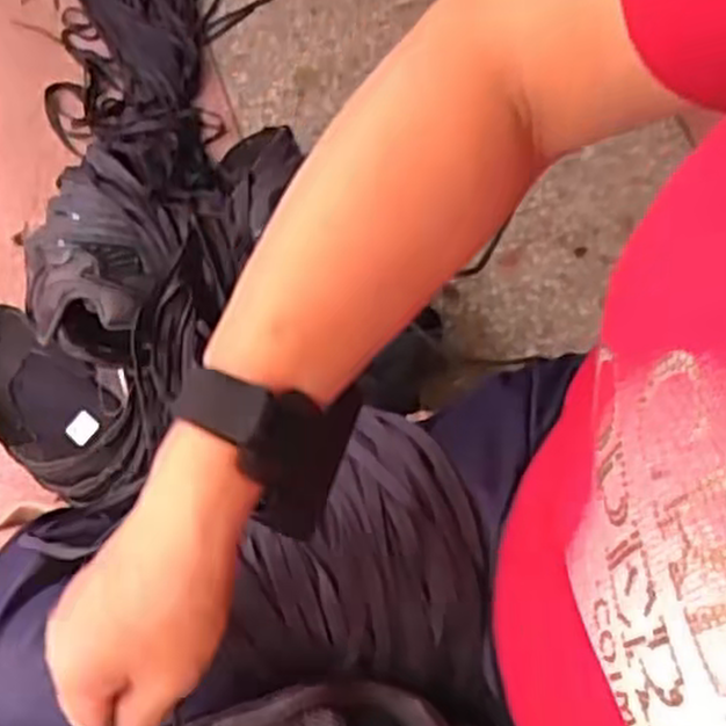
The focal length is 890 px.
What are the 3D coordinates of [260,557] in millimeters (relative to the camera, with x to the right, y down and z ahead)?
(-50, 95, 419)

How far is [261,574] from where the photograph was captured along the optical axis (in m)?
0.418

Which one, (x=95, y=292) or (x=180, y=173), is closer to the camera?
(x=95, y=292)

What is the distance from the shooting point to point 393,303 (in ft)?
1.076

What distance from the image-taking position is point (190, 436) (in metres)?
0.317

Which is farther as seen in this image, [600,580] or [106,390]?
[106,390]

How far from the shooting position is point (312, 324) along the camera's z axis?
1.027 ft

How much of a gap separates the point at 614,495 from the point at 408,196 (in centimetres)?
12.4

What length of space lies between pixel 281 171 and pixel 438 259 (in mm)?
550

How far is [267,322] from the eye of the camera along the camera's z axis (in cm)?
31.3

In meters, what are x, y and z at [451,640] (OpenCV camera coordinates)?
(0.044, 0.142, 0.444)

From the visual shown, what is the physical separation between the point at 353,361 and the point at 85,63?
942 millimetres

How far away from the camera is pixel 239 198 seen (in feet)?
2.739

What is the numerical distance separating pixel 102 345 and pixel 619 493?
0.616m

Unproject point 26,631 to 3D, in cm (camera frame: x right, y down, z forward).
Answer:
(-17.1, 13.6, 42.2)

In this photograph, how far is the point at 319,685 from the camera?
0.414m

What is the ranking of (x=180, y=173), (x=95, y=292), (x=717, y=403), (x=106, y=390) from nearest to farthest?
(x=717, y=403)
(x=95, y=292)
(x=106, y=390)
(x=180, y=173)

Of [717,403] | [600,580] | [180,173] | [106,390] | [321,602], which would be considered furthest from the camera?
[180,173]

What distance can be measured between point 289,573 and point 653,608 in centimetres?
22.6

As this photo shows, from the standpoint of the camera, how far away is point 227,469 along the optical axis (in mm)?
313

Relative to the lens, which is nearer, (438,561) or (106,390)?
(438,561)

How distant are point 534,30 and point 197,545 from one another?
0.203m

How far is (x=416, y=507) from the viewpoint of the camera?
444 millimetres
